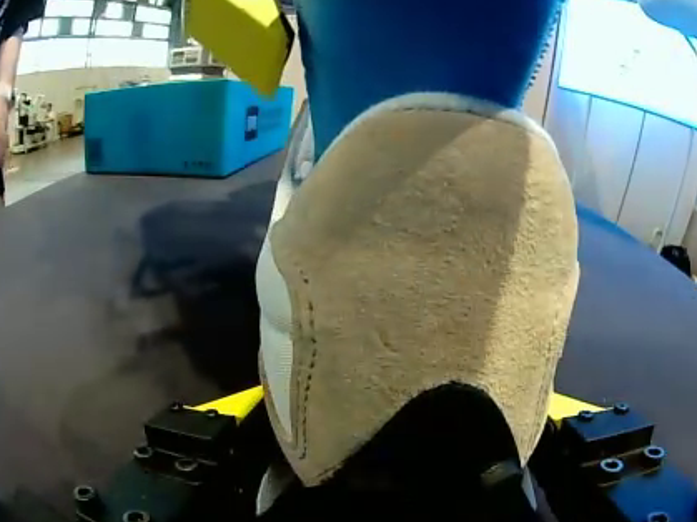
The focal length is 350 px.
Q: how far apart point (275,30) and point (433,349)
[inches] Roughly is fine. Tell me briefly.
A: Straight-line distance, point (275,30) to point (433,349): 3 in.
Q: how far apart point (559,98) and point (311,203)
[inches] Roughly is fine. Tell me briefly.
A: Straight-line distance, point (559,98) to point (311,203): 94 in.
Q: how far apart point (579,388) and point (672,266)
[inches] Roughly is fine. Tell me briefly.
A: Straight-line distance, point (579,388) to point (672,266): 14 in.
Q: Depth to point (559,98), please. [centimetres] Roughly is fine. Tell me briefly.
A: The depth of point (559,98) is 176 cm.
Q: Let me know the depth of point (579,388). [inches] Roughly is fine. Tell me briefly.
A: The z-distance from the camera to point (579,388) is 6 in.
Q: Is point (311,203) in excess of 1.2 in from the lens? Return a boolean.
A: True
